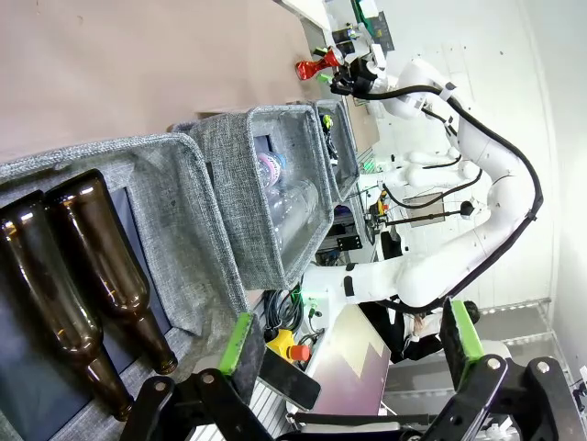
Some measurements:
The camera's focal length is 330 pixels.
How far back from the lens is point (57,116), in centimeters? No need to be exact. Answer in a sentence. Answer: Looking through the camera, point (57,116) is about 23 centimeters away.
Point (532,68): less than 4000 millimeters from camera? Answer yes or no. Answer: yes
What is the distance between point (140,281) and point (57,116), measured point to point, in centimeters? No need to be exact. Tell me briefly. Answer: Straight-line distance, point (140,281) to point (57,116): 17 centimeters.
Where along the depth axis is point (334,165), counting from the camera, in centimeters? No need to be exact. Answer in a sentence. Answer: From where the picture was taken, point (334,165) is about 89 centimeters away.
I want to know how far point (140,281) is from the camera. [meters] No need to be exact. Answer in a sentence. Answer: The distance between the lens and point (140,281) is 0.24 meters.
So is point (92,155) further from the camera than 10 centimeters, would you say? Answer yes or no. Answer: yes
